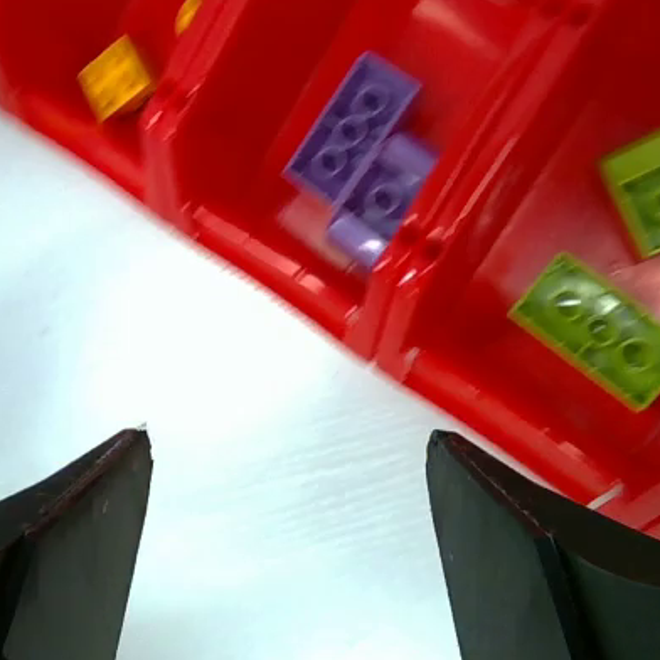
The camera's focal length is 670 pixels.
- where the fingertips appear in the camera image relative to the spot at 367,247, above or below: below
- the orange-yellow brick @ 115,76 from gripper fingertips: 26.9 cm
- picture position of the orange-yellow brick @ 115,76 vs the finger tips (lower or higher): higher
